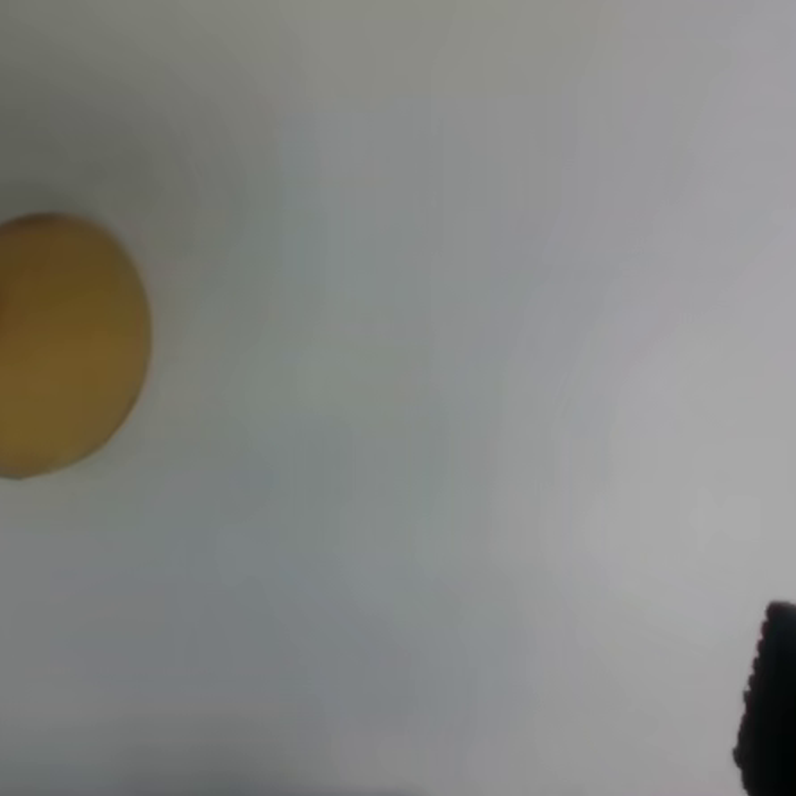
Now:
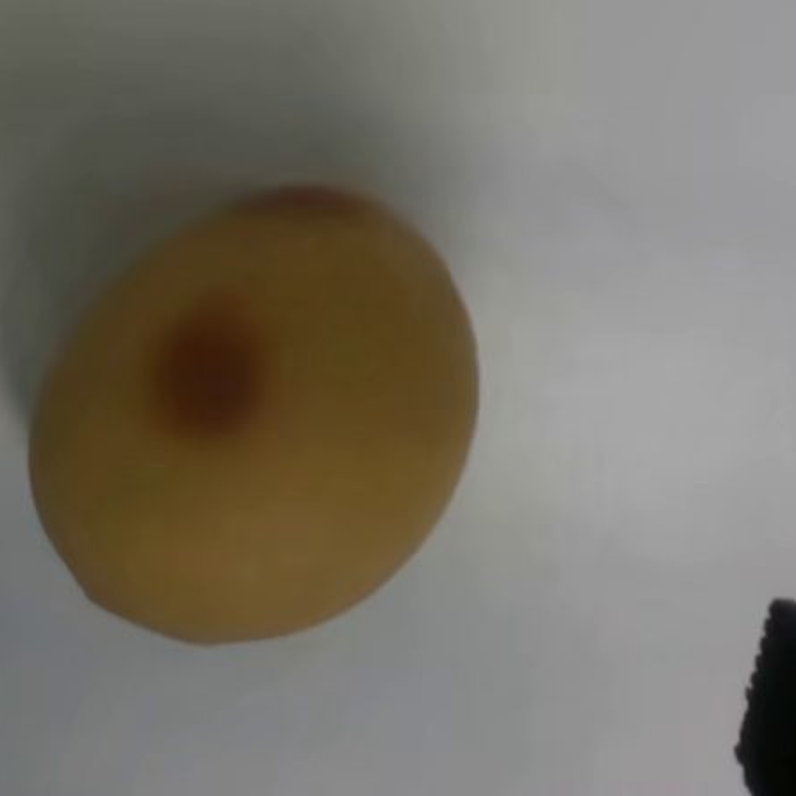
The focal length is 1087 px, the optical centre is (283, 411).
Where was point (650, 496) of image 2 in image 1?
[315, 404]
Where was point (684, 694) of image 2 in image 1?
[372, 528]
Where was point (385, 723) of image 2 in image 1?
[194, 576]
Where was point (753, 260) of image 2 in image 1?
[334, 257]
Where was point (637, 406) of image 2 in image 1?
[293, 352]
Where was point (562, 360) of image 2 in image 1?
[243, 332]
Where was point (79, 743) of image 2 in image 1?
[13, 617]
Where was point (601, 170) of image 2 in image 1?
[236, 223]
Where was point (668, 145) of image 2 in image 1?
[268, 204]
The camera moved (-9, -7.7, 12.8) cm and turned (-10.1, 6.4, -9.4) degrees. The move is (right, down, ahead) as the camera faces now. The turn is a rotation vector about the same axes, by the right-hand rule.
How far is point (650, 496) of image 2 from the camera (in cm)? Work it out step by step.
In image 1: (315, 404)
Lens distortion: small
With the camera's turn undone = (315, 404) rotated by (10.1, -6.4, 9.4) degrees = (210, 206)
Disparity in x = 210 − 650 = -440 px
Pixels from centre = 210 − 283 = -73 px
Depth = (focal length × move right − pixels from centre × move ahead) ÷ disparity = (1087 × (-9) − (-73) × 12.8) ÷ (-440) = (-9783 − (-934.4)) ÷ (-440) = -8848.6 ÷ (-440) = 20.1 cm
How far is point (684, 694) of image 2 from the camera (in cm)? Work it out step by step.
In image 1: (372, 528)
Lens distortion: small
With the camera's turn undone = (372, 528) rotated by (10.1, -6.4, 9.4) degrees = (246, 339)
Disparity in x = 246 − 684 = -438 px
Pixels from centre = 246 − 283 = -37 px
Depth = (focal length × move right − pixels from centre × move ahead) ÷ disparity = (1087 × (-9) − (-37) × 12.8) ÷ (-438) = (-9783 − (-473.6)) ÷ (-438) = -9309.4 ÷ (-438) = 21.3 cm
